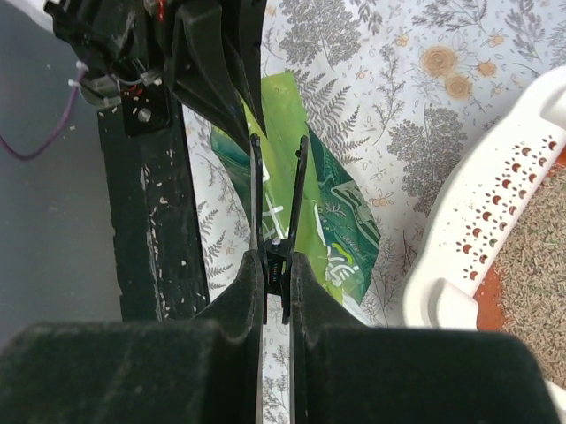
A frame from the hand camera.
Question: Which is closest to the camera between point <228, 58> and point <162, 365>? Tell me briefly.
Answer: Point <162, 365> is nearer.

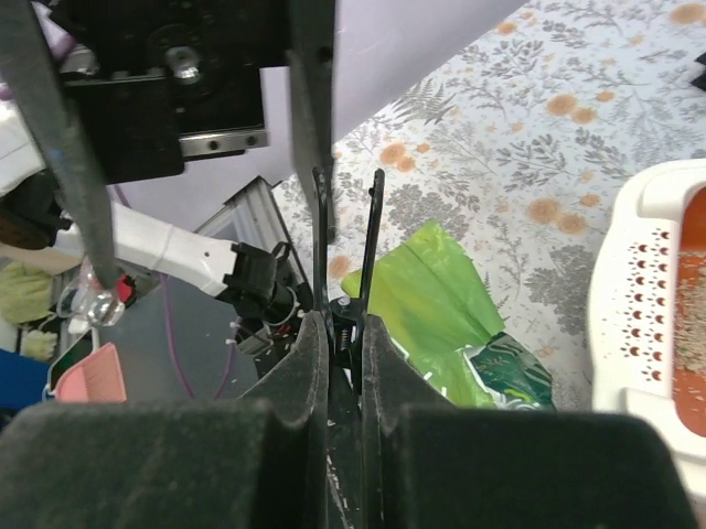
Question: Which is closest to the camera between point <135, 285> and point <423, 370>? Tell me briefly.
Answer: Point <423, 370> is nearer.

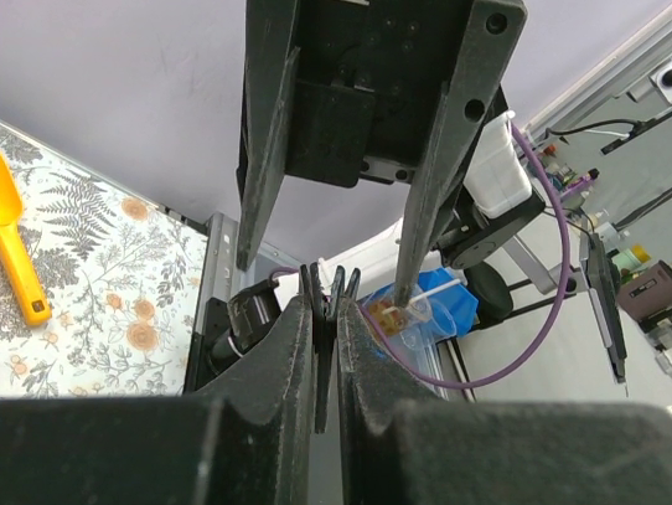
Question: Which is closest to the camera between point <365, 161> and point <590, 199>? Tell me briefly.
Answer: Point <365, 161> is nearer.

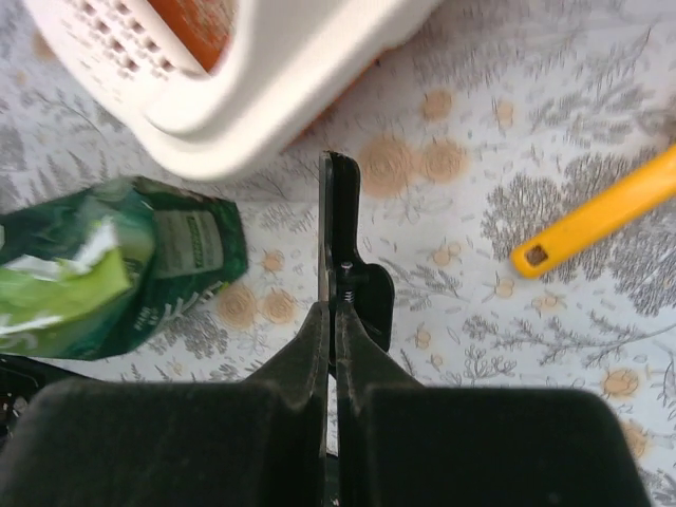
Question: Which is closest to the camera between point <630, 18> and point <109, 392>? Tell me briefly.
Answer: Point <109, 392> is nearer.

